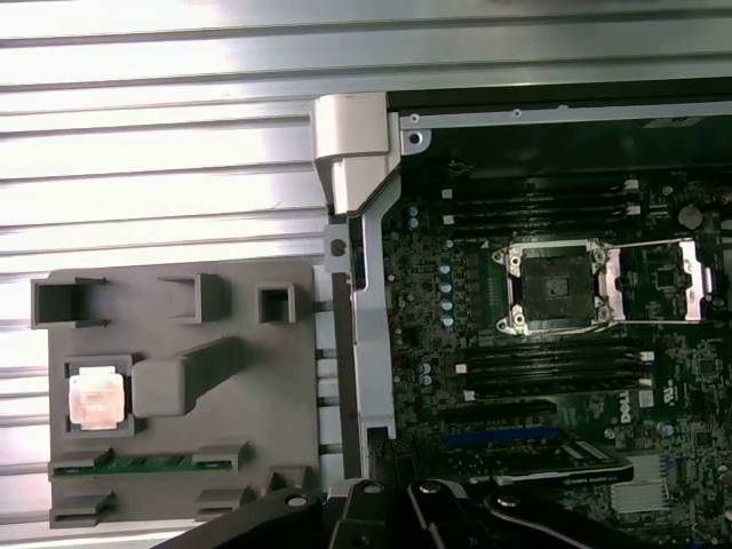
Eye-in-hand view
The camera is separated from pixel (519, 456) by 0.315 m.
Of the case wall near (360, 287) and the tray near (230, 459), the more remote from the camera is the tray.
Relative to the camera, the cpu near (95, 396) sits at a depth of 0.356 m.
